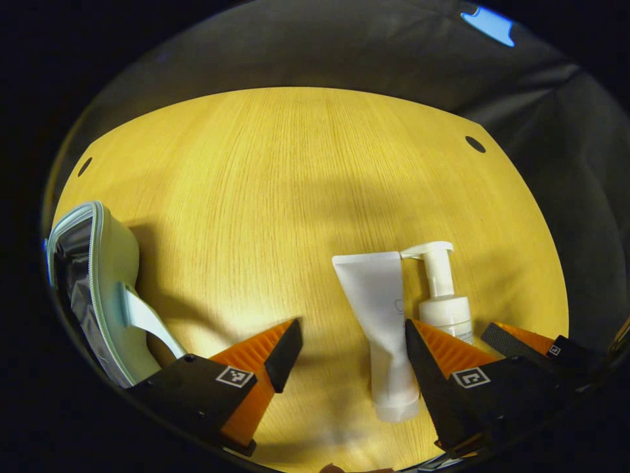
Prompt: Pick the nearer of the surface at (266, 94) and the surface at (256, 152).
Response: It's the surface at (256, 152).

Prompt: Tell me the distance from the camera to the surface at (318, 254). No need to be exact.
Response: Roughly 0.19 m.

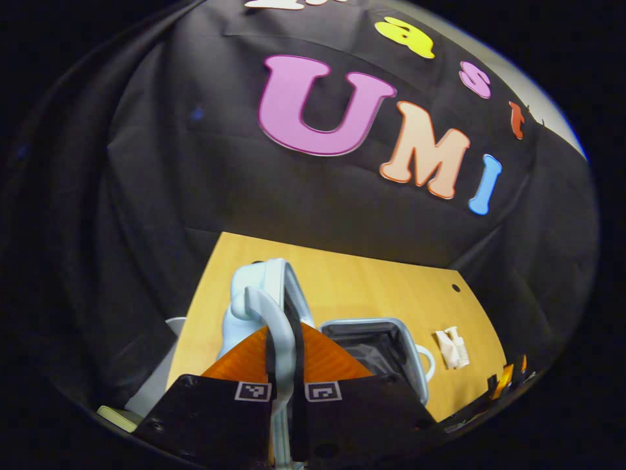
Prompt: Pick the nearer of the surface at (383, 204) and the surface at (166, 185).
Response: It's the surface at (166, 185).

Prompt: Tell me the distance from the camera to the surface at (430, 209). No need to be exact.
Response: Roughly 0.68 m.

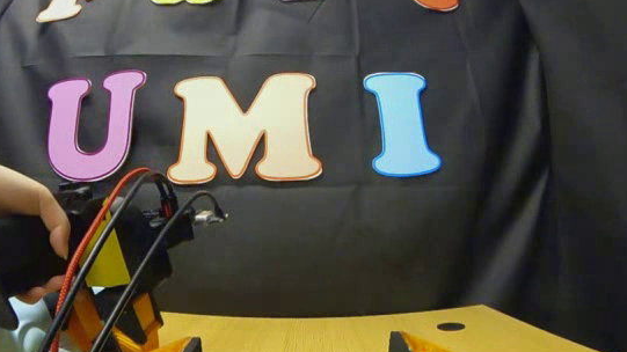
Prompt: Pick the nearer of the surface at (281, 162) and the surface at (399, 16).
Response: It's the surface at (281, 162).

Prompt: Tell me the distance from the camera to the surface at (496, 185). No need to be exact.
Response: Roughly 0.90 m.

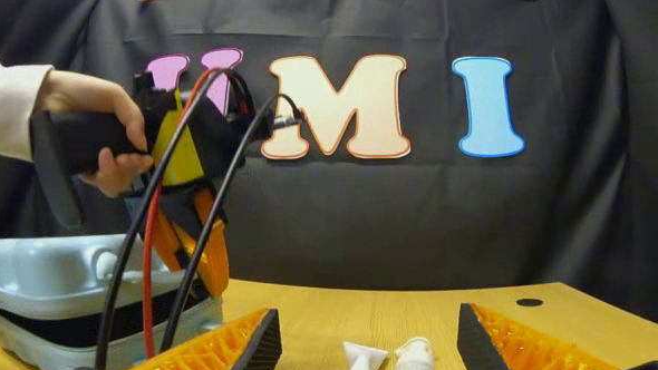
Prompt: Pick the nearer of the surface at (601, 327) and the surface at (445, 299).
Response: It's the surface at (601, 327).

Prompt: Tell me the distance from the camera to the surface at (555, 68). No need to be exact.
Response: Roughly 0.83 m.

